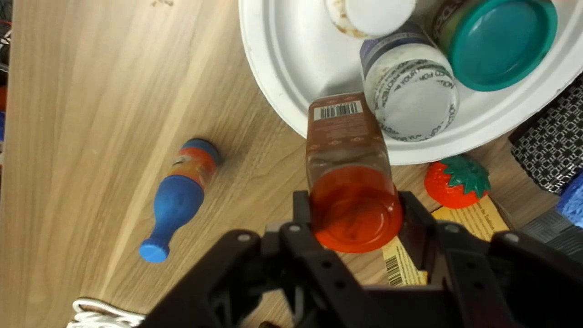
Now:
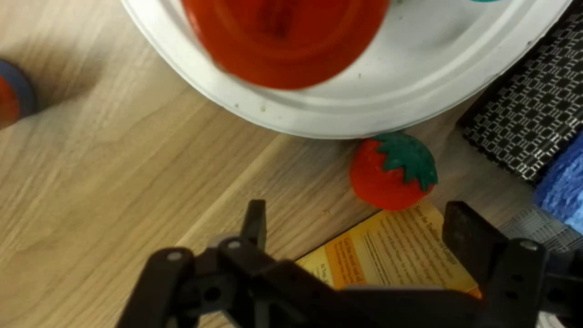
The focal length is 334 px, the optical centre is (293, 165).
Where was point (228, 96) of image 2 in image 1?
hidden
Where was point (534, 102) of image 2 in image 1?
[560, 135]
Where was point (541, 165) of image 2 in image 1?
[563, 183]
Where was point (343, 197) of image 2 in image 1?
[420, 195]
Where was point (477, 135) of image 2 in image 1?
[520, 154]
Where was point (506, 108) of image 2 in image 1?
[542, 136]
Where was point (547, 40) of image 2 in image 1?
[575, 84]
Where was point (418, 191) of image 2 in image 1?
[475, 198]
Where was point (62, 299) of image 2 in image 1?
hidden
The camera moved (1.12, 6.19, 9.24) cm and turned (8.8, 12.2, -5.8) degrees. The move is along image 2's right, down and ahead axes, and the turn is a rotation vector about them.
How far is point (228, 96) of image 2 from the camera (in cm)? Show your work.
Same point in image 1: hidden, so can't triangulate
Estimated depth ≈ 16.5 cm
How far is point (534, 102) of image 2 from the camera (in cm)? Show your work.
Same point in image 1: (560, 135)
Lens distortion: small
Corrected for the turn = (560, 135) rotated by (-8.8, -12.2, 5.8) degrees = (459, 208)
Shift in y = 208 - 102 = 106 px
Pixels from centre = 208 - 165 = 43 px
Depth = (focal length × move down - pixels from centre × move ahead) / shift = (334 × 6.19 - 43 × 9.24) / 106 = (2067.46 - 397.32) / 106 = 1670.14 / 106 = 15.8 cm
